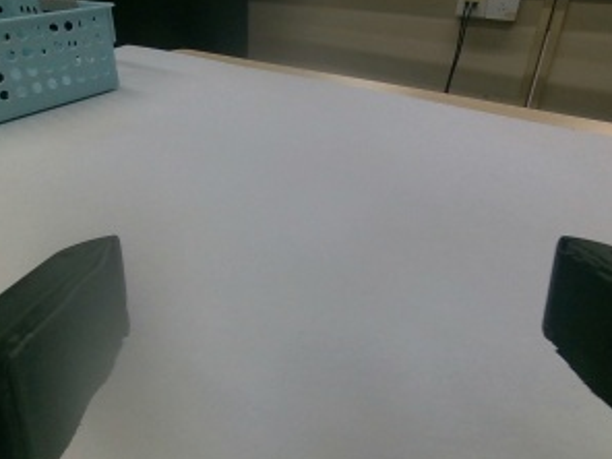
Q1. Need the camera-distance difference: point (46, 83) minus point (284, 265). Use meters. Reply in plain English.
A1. It's 0.178m deeper.

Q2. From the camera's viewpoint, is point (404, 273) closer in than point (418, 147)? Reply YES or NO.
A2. YES.

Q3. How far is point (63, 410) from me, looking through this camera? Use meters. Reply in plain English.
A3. Its depth is about 0.065m.

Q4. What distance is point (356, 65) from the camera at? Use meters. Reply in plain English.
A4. Around 1.561m.

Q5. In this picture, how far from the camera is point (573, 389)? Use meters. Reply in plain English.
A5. The depth is 0.171m.

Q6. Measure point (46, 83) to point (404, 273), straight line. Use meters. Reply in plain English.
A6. Somewhere around 0.378m.

